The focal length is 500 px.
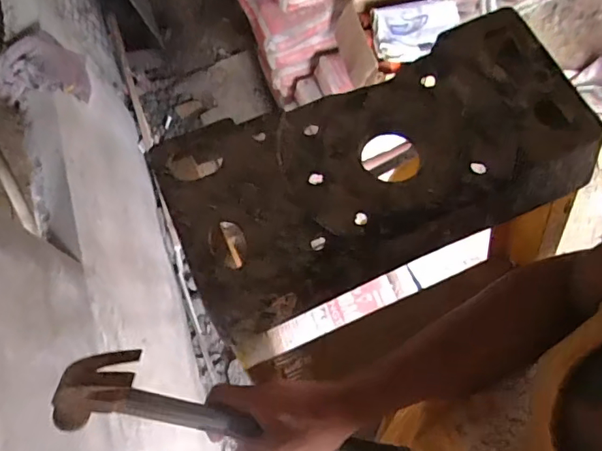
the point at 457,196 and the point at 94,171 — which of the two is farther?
the point at 94,171

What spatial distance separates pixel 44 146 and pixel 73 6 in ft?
2.625

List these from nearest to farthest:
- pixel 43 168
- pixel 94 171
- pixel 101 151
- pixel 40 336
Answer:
pixel 40 336 < pixel 43 168 < pixel 94 171 < pixel 101 151

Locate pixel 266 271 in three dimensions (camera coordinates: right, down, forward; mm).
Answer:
(-24, 32, 347)

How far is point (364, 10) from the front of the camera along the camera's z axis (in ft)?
6.010

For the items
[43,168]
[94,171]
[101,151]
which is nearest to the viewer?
[43,168]

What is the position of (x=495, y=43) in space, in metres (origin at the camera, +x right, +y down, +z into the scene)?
(0.159, -0.148, 0.400)

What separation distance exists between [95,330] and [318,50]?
1.483m

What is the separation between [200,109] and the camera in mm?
2841

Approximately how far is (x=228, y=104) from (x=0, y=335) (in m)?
2.060

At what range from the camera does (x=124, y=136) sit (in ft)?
8.170

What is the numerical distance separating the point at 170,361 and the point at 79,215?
52.8 centimetres

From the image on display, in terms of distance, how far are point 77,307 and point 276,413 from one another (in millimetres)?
965

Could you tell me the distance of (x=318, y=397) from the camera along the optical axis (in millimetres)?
423

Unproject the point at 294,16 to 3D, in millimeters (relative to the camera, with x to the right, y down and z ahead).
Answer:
(-27, -848, 2020)

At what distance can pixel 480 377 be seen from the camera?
16.55 inches

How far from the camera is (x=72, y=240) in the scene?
1457 millimetres

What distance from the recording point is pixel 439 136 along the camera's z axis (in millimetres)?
394

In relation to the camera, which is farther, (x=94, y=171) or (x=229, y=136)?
(x=94, y=171)

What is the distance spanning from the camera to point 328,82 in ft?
6.918

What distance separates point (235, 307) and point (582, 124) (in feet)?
0.958

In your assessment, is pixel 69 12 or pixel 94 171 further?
pixel 69 12

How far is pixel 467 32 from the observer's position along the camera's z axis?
16.21 inches
